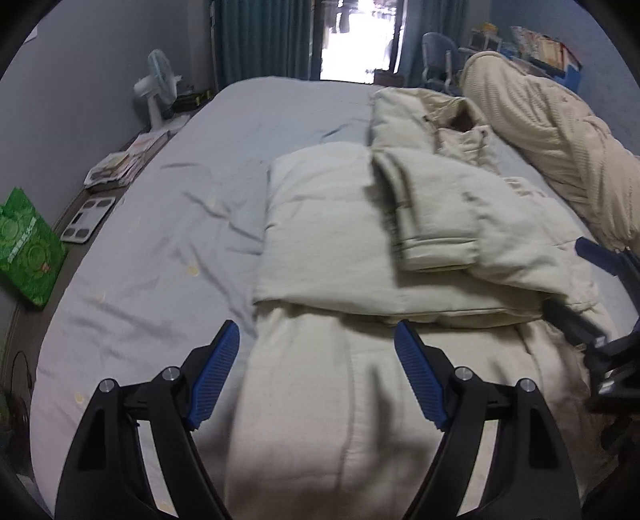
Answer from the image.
Between pixel [381, 309] and pixel [154, 115], the one lying at greater depth is pixel [154, 115].
Along the camera's viewing axis, pixel [514, 371] is 13.8 cm out.
Along the camera's viewing axis, pixel [326, 277] is 16.8 cm out.
Between pixel [174, 289] and pixel [488, 103], the one closer to the camera is pixel [174, 289].
